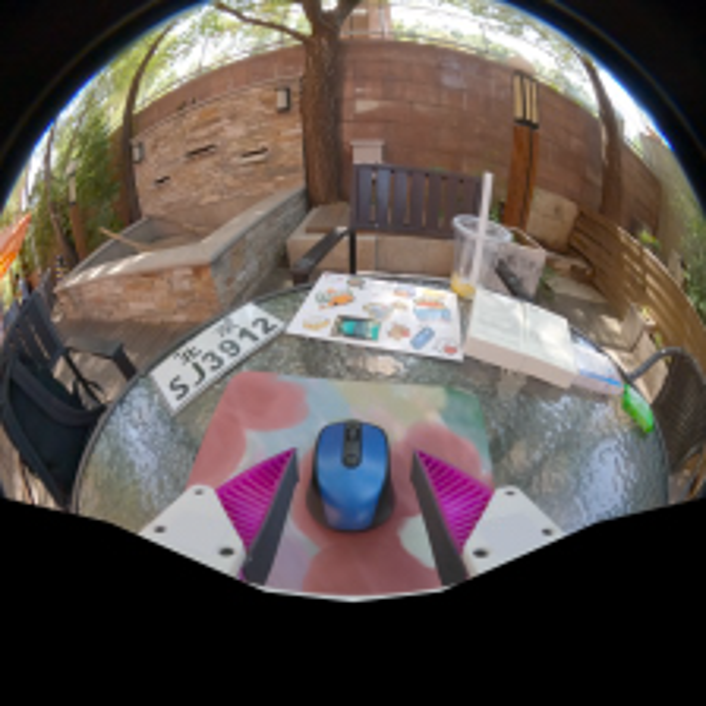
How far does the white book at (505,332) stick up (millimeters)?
28 mm.

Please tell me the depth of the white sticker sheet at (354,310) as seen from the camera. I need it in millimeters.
361 mm.

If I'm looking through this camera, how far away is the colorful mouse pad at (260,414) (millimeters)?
244 mm.

